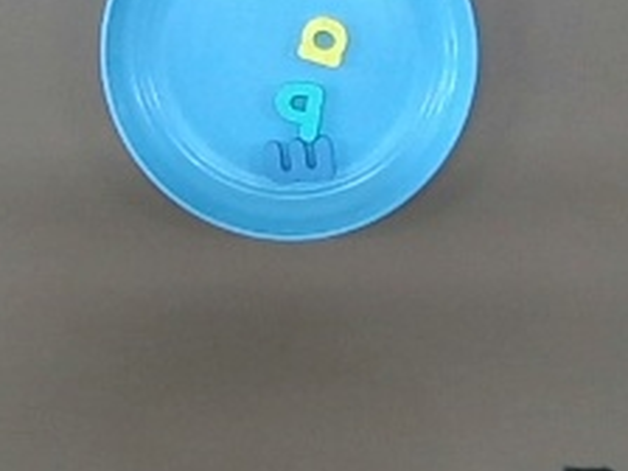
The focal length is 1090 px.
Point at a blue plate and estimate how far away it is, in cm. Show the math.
Location: (287, 15)
Endpoints: (102, 54), (478, 54)
Span in the image = 478 - 102 = 376 px
Real span ≈ 19.7 cm
Depth = focal length * real span / span in the image = 1090 * 19.7 / 376 = 57.1 cm
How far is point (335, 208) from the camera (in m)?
0.58
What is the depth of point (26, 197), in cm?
60.6
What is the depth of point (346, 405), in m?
0.62
